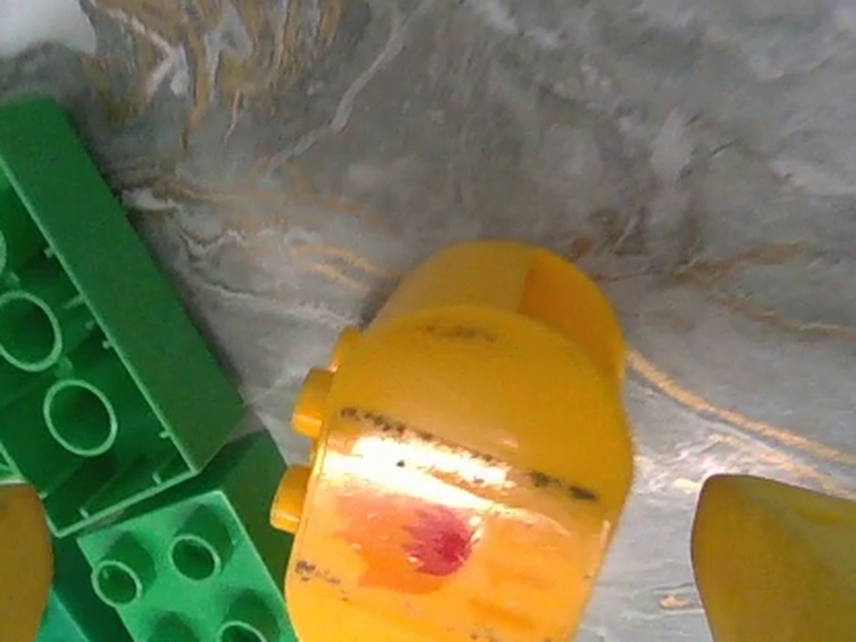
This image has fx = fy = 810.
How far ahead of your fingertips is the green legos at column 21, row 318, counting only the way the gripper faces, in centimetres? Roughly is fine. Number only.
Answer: 4
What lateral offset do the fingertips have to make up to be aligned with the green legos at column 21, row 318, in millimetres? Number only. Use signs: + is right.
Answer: -56
